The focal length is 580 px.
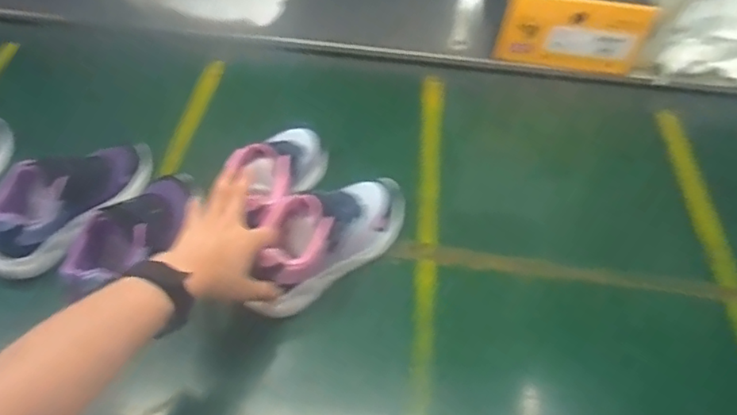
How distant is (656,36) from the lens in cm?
97.1

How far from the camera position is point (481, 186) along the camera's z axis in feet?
3.665

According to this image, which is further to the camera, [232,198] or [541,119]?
[541,119]

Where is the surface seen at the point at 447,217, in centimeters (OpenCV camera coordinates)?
(15.2, 2.2, 114.4)

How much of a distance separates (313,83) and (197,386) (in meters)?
0.455

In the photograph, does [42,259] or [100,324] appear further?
[42,259]

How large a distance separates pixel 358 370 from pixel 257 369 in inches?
4.35

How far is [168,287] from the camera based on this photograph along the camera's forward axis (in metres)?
0.430

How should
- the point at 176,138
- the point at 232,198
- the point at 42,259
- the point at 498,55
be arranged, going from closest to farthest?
the point at 232,198
the point at 42,259
the point at 176,138
the point at 498,55

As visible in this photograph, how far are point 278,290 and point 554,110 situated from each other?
65.6 centimetres

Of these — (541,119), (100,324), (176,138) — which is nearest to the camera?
(100,324)

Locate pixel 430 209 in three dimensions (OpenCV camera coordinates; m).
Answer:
(0.078, 0.004, 0.756)

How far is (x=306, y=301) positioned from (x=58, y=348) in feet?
1.012

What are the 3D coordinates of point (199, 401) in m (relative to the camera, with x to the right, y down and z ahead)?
(-0.184, 0.211, 0.600)

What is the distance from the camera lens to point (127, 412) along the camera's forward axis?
1.853 ft

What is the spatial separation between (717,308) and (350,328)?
0.396 meters

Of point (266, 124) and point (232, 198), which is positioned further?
point (266, 124)

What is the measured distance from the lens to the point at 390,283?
2.136 feet

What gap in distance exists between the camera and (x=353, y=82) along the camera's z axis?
0.866 meters

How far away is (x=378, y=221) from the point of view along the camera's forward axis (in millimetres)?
674

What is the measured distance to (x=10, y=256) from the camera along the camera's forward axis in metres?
0.595

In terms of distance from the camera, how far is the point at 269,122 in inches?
32.44

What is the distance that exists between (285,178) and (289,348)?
191 mm
